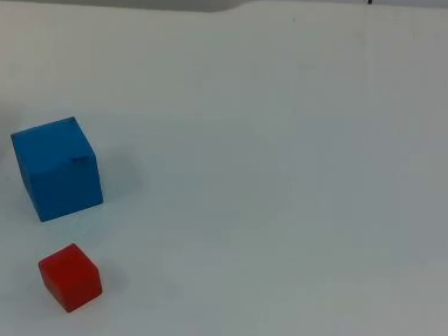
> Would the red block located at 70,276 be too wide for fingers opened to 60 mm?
no
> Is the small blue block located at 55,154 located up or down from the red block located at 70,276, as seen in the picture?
up
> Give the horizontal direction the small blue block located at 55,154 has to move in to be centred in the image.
right
